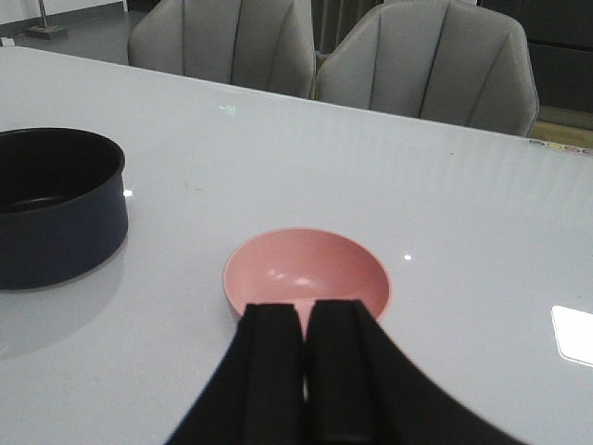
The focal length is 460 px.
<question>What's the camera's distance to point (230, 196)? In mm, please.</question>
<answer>approximately 574 millimetres</answer>
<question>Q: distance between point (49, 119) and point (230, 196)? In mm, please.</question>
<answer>approximately 363 millimetres</answer>
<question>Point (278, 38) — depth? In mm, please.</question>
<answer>approximately 1117 millimetres</answer>
